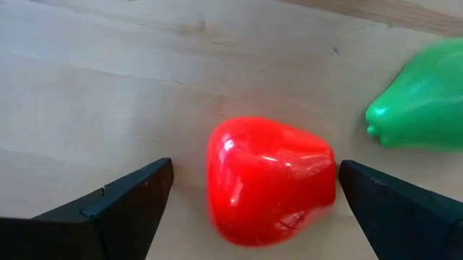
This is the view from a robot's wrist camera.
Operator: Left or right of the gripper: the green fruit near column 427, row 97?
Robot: Right
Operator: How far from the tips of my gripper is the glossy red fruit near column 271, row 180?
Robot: 2.7 centimetres
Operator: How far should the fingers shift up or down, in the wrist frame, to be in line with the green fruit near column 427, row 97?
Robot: Up 3.8 centimetres
